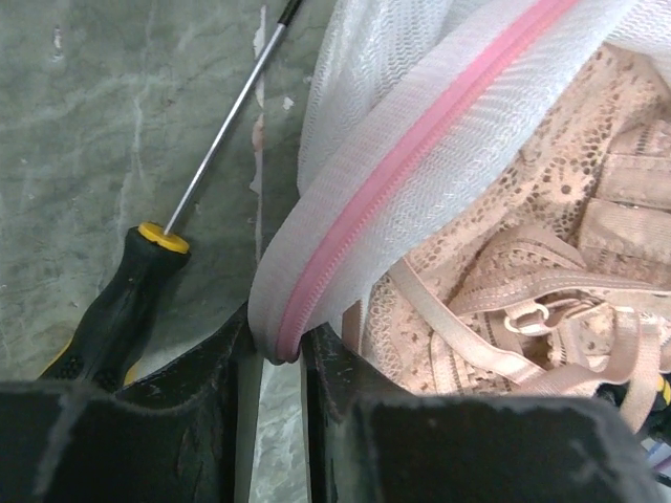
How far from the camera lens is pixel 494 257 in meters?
0.163

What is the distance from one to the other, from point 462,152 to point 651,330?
0.130 m

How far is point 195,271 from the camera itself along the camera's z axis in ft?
0.451

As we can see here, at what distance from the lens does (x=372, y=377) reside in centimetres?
8.4

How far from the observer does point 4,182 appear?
0.335 feet

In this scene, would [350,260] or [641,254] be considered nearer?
[350,260]

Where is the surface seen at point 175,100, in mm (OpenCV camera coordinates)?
(-41, -39, 114)

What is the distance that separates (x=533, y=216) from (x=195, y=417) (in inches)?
5.84

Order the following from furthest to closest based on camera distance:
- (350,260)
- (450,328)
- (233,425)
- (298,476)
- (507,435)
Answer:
1. (298,476)
2. (450,328)
3. (350,260)
4. (233,425)
5. (507,435)

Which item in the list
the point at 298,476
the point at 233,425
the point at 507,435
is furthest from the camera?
the point at 298,476

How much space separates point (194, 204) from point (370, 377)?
0.245ft

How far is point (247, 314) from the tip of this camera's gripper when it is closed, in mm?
29

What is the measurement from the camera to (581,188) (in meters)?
0.171

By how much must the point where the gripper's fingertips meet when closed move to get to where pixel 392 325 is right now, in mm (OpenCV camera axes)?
(37, 6, 4)

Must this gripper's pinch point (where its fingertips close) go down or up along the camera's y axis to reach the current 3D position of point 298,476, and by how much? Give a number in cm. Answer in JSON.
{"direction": "down", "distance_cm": 8.6}

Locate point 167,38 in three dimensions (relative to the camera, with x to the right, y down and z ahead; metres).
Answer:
(-0.041, -0.052, 0.107)

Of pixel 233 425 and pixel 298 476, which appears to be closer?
pixel 233 425

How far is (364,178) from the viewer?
9.8 centimetres

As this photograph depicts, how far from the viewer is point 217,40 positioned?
11.3 cm

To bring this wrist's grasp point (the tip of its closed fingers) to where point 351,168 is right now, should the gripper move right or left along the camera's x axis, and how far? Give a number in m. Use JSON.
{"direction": "right", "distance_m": 0.021}

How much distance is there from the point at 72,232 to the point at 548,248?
15.3 centimetres

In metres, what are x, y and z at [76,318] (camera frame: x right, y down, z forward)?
(-0.075, 0.019, 0.125)

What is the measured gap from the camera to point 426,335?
0.512 feet

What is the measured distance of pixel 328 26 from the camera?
121mm

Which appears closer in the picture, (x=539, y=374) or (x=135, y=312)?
(x=135, y=312)

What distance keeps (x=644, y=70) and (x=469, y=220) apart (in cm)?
7.5

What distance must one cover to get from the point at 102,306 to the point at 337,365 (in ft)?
0.219
